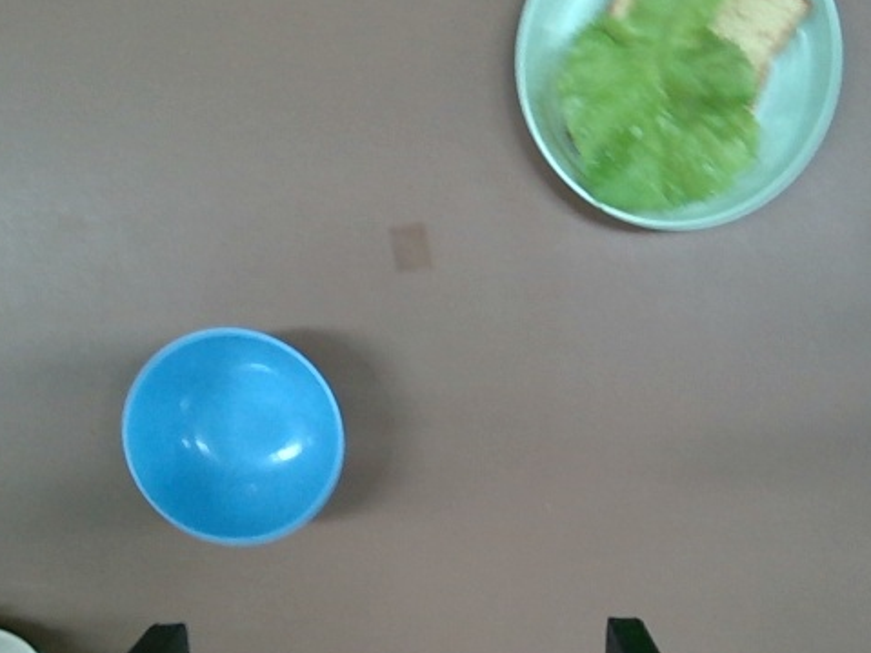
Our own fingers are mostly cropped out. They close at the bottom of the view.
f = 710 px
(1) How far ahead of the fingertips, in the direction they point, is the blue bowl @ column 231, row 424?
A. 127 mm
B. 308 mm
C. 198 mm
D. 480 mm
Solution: B
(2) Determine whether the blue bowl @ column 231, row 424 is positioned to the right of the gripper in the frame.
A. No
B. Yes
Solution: A
